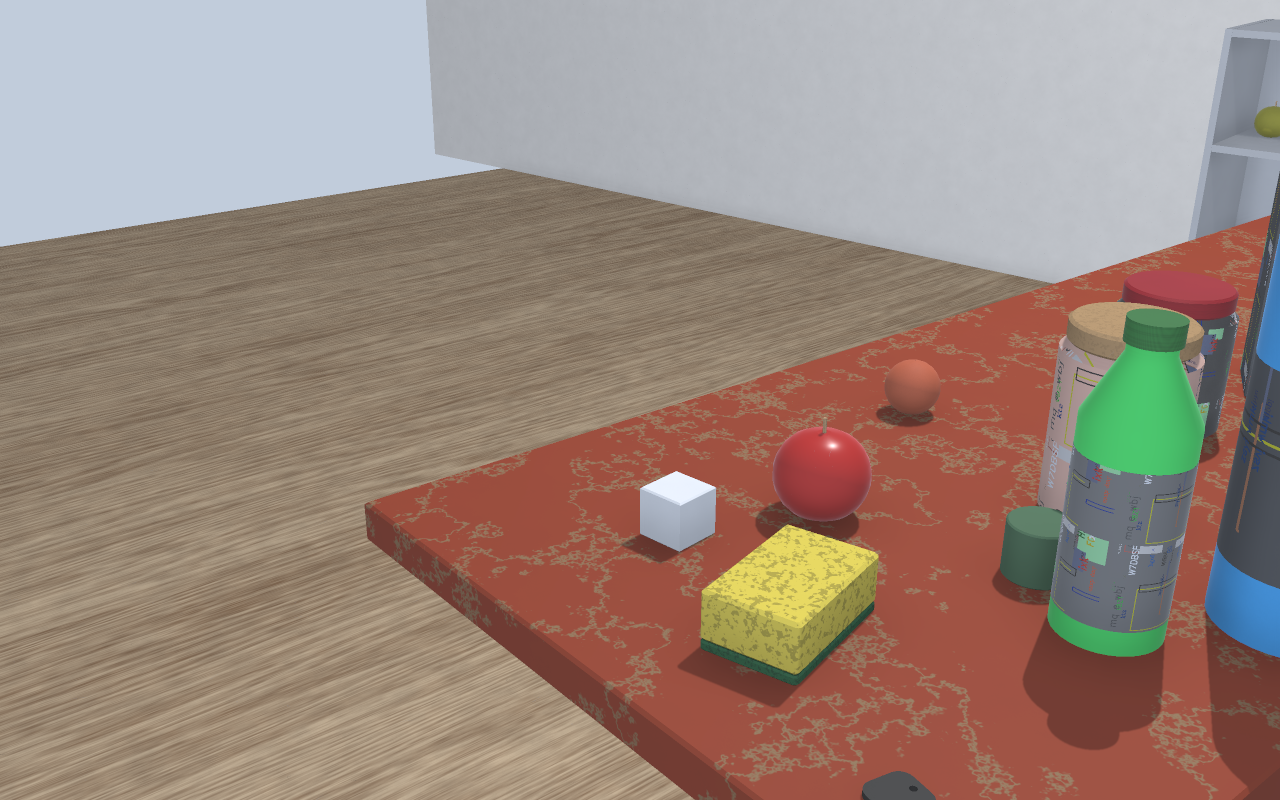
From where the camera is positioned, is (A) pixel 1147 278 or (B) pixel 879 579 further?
(A) pixel 1147 278

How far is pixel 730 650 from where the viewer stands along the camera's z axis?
0.67 meters

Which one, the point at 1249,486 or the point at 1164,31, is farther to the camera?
the point at 1164,31

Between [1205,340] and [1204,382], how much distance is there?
0.108 feet

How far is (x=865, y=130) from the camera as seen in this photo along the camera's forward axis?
4.51 meters

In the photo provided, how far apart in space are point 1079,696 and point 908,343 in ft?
1.73

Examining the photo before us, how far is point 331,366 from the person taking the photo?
3.46 m

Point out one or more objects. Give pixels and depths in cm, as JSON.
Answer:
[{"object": "sponge", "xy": [788, 603], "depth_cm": 65.0}, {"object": "block", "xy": [677, 510], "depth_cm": 76.4}]

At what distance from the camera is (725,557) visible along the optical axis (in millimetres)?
769

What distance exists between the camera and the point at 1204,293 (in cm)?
89.8

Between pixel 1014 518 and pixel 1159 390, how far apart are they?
144 millimetres

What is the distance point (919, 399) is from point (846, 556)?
11.38 inches

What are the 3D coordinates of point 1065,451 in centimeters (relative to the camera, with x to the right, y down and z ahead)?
(26.6, 3.2, 78.2)

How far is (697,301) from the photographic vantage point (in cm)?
400.7

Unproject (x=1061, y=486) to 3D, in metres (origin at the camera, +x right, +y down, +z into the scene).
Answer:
(0.266, 0.055, 0.790)

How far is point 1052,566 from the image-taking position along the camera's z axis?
727mm

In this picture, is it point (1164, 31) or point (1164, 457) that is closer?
point (1164, 457)

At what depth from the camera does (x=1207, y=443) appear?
0.93 meters
